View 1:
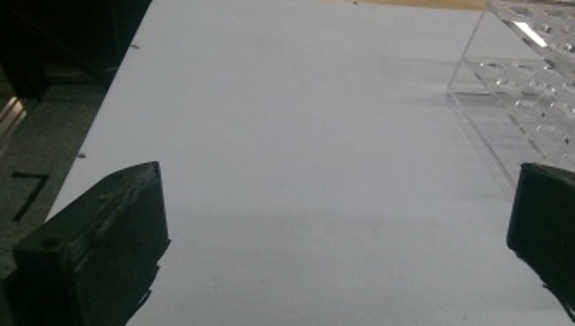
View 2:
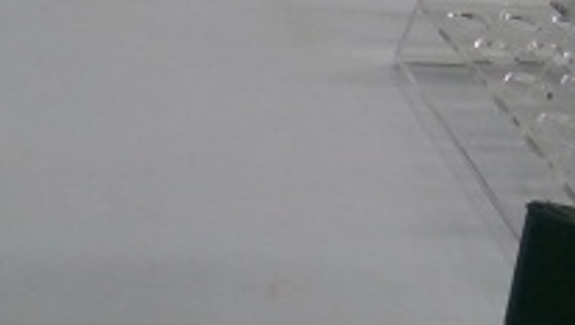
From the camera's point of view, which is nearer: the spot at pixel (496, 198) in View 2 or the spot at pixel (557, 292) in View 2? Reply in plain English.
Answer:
Of the two, the spot at pixel (496, 198) in View 2 and the spot at pixel (557, 292) in View 2, the one nearest the camera is the spot at pixel (557, 292) in View 2.
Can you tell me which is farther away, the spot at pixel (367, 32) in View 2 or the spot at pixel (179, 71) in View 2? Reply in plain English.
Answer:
Between the spot at pixel (179, 71) in View 2 and the spot at pixel (367, 32) in View 2, the one that lies farther from the camera is the spot at pixel (367, 32) in View 2.
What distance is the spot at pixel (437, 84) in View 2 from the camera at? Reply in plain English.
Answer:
From the lens, the spot at pixel (437, 84) in View 2 is about 29.5 cm away.
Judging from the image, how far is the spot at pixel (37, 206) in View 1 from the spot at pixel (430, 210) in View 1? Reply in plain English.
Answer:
The real-world distance between the spot at pixel (37, 206) in View 1 and the spot at pixel (430, 210) in View 1 is approximately 121.3 cm.
